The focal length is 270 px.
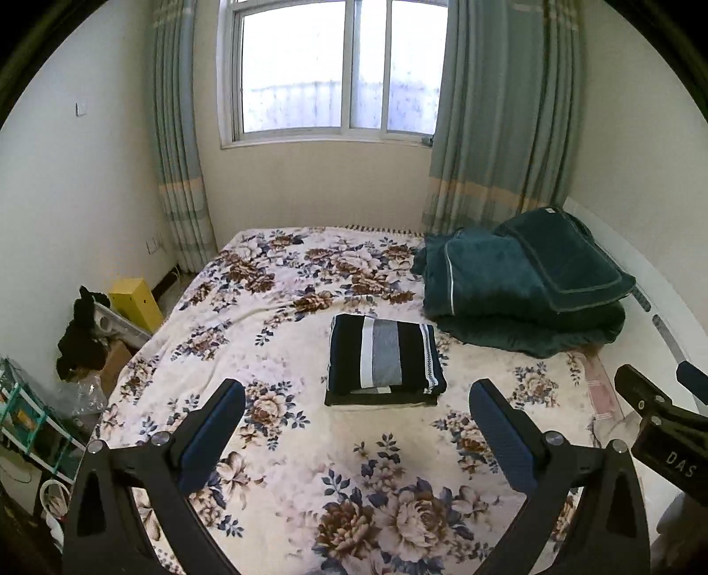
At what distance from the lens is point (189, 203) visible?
1.39 metres

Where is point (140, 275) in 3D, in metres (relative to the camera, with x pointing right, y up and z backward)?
(-1.382, 0.148, -1.339)

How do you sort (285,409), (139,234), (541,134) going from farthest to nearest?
(139,234) > (541,134) > (285,409)

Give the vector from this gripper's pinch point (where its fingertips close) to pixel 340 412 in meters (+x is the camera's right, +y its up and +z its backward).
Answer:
(-0.035, -0.230, -0.461)

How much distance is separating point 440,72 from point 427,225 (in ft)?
2.90

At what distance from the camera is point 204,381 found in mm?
625

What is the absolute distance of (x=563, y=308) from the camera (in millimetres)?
587

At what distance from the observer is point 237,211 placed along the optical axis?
5.030 ft

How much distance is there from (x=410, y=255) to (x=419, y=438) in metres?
0.79

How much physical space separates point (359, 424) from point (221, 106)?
5.591ft

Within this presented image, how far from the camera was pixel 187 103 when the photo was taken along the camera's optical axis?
3.343 feet

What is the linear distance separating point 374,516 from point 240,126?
1892mm

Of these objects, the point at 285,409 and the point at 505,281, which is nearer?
the point at 285,409

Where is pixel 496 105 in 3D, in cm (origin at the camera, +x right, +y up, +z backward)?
(66.6, 90.5, -90.4)

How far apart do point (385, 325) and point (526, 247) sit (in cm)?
58.1

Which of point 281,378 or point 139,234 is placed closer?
point 281,378

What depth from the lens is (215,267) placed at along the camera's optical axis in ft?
3.50

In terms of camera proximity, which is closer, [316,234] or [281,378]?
[281,378]

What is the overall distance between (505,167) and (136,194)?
211.6cm

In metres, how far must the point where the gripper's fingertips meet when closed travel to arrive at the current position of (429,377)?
0.47

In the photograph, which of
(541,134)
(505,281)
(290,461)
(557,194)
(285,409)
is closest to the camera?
(290,461)

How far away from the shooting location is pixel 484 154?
3.589ft

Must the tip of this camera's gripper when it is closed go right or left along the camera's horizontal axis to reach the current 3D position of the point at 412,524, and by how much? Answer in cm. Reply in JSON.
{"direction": "right", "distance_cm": 11.2}

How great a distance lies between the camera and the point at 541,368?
0.68 m

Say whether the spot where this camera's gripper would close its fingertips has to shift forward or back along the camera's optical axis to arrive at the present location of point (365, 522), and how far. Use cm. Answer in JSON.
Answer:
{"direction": "forward", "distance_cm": 25.8}

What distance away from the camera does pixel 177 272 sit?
166.0 centimetres

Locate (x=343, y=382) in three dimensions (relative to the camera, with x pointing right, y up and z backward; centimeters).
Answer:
(-2.5, -17.9, -55.9)
